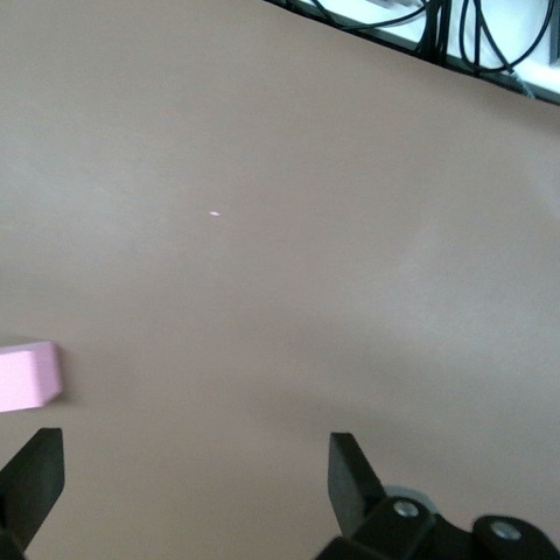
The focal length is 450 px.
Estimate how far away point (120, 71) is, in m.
0.505
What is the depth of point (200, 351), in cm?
51.7
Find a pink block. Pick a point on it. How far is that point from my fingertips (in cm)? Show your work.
Where the fingertips would meet: pixel (196, 455), depth ~ 16.4 cm
Pink block: pixel (15, 378), depth ~ 46.0 cm
Forward = object depth - fingertip depth = 46.0 - 16.4 = 29.6 cm
Right of the fingertips ~ -20.4 cm
Down from the fingertips ~ 3.4 cm
Distance = sqrt(forward**2 + right**2 + down**2) = sqrt(29.6**2 + (-20.4)**2 + 3.4**2) = 36.1 cm
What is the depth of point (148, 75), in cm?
50.5
